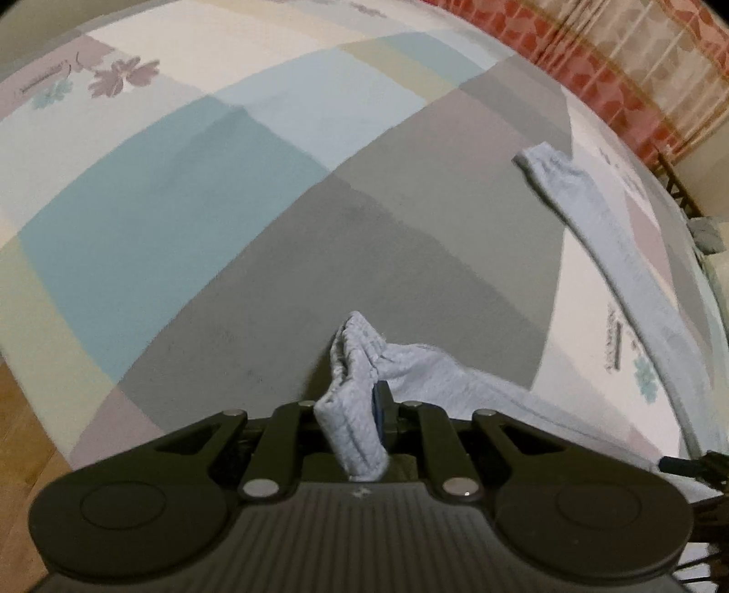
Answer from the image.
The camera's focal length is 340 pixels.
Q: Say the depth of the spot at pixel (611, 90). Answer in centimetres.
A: ~135.3 centimetres
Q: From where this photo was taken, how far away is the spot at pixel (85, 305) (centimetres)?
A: ~17.1 centimetres
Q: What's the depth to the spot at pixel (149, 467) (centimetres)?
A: ~6.1 centimetres
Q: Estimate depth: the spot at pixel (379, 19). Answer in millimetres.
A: ~581 millimetres
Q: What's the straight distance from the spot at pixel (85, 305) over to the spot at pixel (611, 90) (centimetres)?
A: ~246.0 centimetres
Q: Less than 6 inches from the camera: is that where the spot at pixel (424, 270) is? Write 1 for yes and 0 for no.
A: 0
